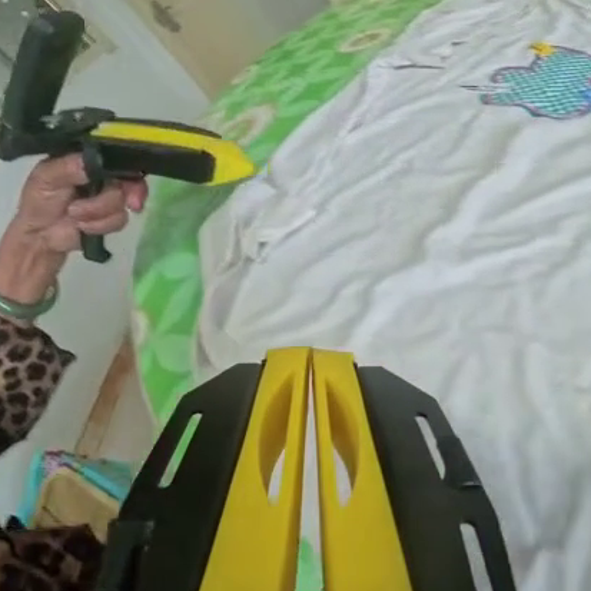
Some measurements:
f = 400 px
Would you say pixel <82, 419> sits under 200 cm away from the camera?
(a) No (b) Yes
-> b
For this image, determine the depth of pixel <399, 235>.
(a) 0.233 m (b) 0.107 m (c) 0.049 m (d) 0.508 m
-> a
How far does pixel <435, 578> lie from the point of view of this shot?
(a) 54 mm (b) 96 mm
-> a
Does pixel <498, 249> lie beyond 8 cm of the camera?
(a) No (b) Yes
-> b
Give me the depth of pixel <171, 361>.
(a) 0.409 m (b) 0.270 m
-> b
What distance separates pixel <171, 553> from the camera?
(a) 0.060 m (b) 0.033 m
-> a
